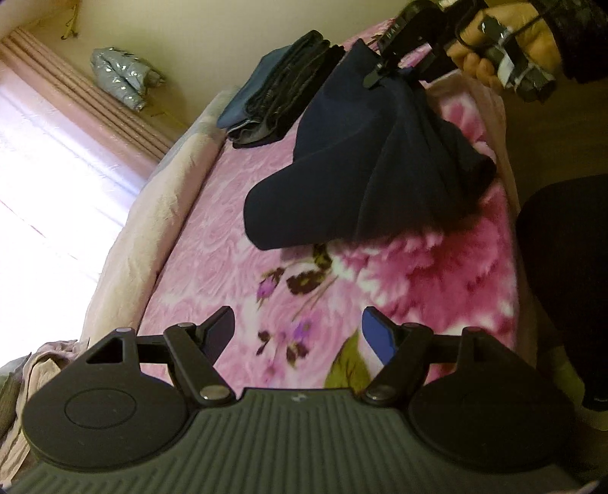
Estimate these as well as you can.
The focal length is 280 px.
Where in the image do you see the pink floral blanket, and how far from the camera (in m)? Answer in JSON. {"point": [399, 266], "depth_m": 0.225}
Find a cream wall. Give the pixel, then the depth in m. Answer in JSON. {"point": [213, 34], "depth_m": 1.470}
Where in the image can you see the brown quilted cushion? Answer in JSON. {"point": null}
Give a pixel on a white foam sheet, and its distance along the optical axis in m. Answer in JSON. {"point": null, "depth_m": null}
the spot at pixel (268, 162) or the spot at pixel (467, 186) nearer to camera
Answer in JSON. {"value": "spot at pixel (467, 186)"}
the depth at the spot at pixel (287, 25)? In m, please. Answer in JSON. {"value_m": 1.367}
